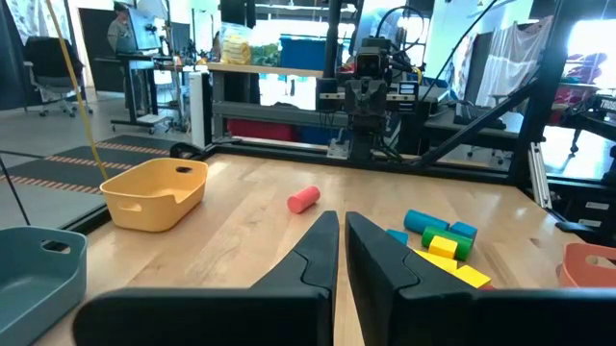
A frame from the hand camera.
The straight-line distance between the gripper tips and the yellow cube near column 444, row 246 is 0.330 m.
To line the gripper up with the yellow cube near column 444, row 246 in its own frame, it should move 0.157 m right and 0.161 m down.
